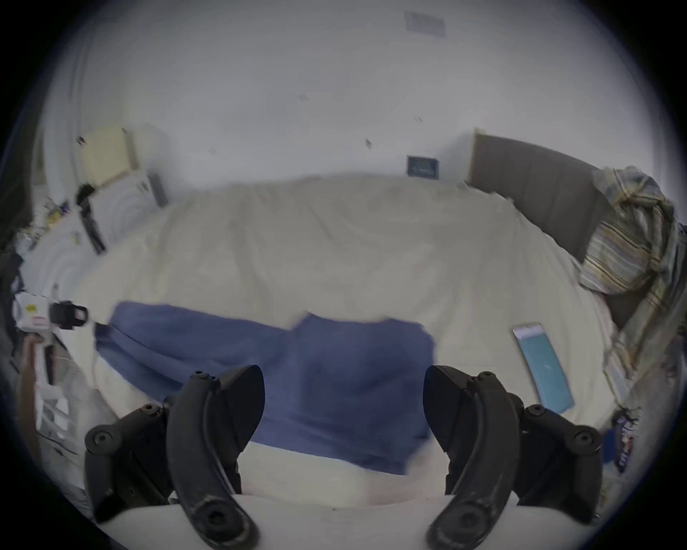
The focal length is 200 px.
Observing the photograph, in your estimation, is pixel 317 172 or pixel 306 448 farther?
pixel 317 172

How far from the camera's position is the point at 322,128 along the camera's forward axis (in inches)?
35.80

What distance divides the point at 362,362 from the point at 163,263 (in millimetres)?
605

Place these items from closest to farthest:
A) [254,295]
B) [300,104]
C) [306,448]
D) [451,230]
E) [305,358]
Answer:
1. [306,448]
2. [305,358]
3. [254,295]
4. [451,230]
5. [300,104]

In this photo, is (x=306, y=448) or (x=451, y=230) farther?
(x=451, y=230)

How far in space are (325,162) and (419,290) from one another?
98.2cm

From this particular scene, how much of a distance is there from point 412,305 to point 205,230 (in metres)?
0.666

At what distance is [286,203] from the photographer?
2.291 feet

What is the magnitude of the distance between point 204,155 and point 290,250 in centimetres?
121.3

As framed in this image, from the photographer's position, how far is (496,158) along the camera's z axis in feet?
2.054

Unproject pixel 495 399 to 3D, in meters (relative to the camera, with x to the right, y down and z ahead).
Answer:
(0.055, 0.045, 0.051)

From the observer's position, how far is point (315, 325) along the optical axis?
295 mm

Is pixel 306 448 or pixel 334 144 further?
pixel 334 144

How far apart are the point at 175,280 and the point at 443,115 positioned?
135.2 cm

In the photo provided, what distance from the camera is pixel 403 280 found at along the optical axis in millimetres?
359

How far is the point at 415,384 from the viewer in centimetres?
21.2

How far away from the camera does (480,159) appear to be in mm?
758

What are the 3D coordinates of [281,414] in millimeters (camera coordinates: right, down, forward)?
(-70, 158, 191)

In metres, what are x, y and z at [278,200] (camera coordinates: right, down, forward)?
(-0.255, -0.296, 0.745)

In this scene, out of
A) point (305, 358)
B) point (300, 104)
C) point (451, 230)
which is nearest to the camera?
point (305, 358)

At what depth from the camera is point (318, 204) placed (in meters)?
0.675

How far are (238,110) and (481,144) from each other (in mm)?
1344

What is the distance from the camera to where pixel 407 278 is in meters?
0.362
